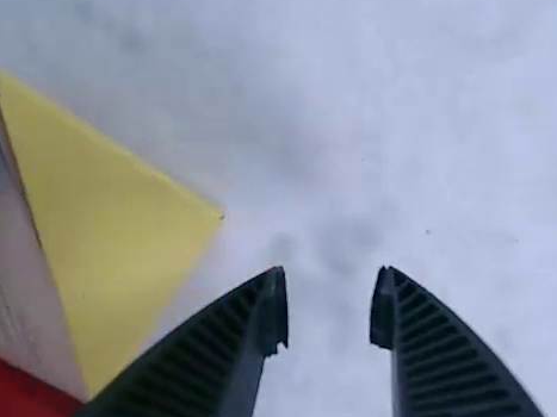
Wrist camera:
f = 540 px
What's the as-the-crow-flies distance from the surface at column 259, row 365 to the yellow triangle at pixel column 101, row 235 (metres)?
0.075

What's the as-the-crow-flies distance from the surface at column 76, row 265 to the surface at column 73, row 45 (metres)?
0.066

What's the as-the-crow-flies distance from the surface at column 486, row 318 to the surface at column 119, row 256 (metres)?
0.115

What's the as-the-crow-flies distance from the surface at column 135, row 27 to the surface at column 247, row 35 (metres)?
0.033

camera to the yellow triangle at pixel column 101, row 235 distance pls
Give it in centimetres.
16.9

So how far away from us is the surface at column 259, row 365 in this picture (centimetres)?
11.9

